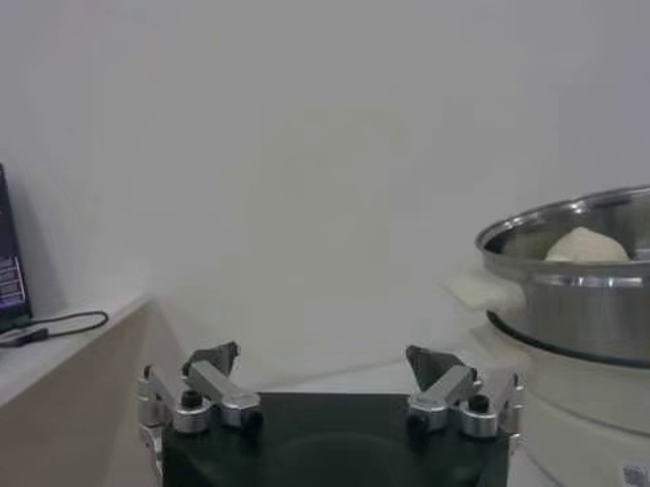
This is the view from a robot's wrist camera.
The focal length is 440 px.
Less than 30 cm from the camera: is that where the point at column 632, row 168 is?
No
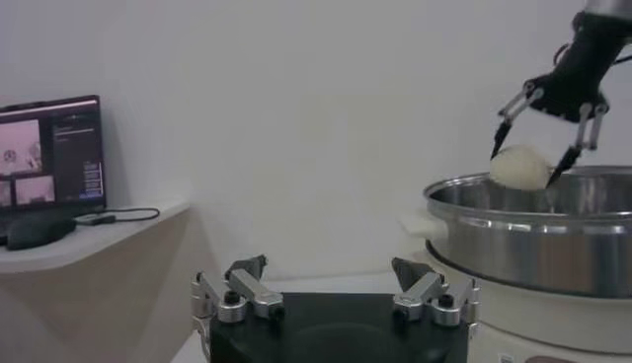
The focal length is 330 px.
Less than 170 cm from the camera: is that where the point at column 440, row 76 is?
Yes
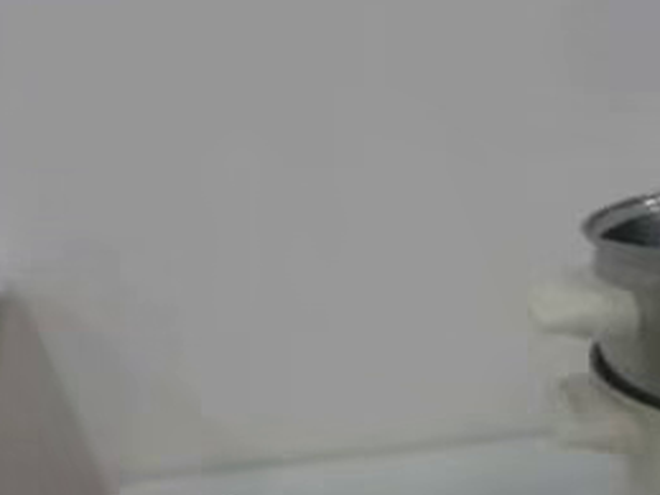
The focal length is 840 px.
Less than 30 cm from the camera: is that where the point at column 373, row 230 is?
No
